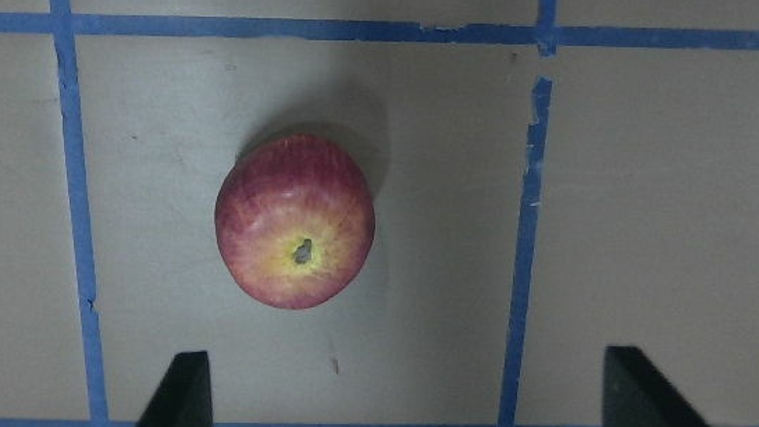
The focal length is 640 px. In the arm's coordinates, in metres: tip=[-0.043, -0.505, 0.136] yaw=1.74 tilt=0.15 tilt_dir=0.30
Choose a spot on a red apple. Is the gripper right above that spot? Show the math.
Red apple: at (295, 206)
Going straight down, the gripper lands at: (370, 151)
Offset right in the picture ≈ -0.035 m
Offset up in the picture ≈ -0.005 m
Picture right, in the arm's axes = (cos(yaw), sin(yaw)) = (cos(1.74), sin(1.74)) = (-0.168, 0.986)
Picture up, in the arm's axes = (-sin(yaw), cos(yaw)) = (-0.986, -0.168)
Move = offset right · picture right + offset up · picture up = -0.035 · (-0.168, 0.986) + (-0.005) · (-0.986, -0.168) = (0.011, -0.034) m
Goal = tip + move = (-0.043, -0.505) + (0.011, -0.034) = (-0.032, -0.539) m
Length of the move = √(0.011² + (-0.034)²) = 0.036 m
Lined up (within 0.02 m)? 0.036 ≥ 0.02, so no
